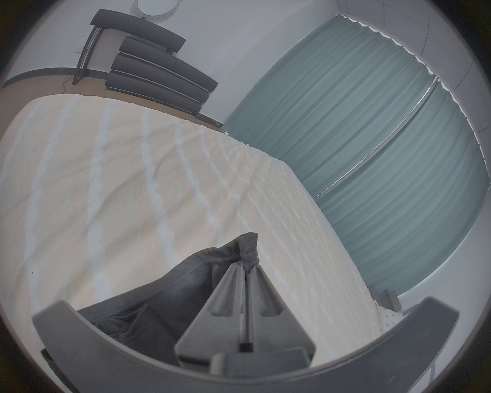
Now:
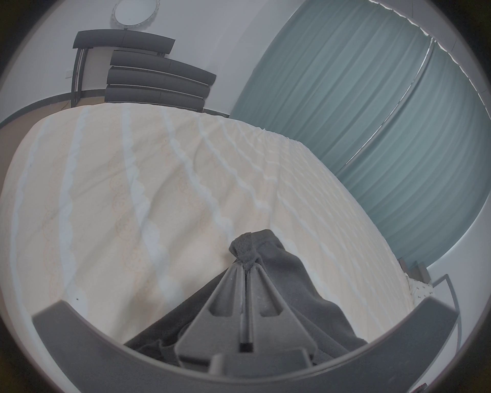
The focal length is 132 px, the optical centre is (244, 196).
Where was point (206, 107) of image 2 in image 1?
[201, 112]
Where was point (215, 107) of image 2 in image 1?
[210, 114]
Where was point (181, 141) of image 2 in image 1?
[150, 146]
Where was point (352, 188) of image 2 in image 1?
[330, 213]
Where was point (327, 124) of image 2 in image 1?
[314, 149]
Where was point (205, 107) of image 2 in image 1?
[200, 111]
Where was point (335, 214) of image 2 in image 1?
[302, 239]
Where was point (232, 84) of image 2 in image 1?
[231, 95]
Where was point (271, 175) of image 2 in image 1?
[237, 192]
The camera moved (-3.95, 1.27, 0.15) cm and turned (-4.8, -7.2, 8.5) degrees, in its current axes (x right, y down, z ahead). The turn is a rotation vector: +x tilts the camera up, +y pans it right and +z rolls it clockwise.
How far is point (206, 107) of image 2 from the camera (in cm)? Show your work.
Same point in image 1: (201, 112)
Lens distortion: too large to triangulate
Depth by eye: about 155.1 cm
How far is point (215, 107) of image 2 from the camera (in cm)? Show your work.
Same point in image 1: (210, 114)
Lens distortion: too large to triangulate
Depth by eye: about 162.5 cm
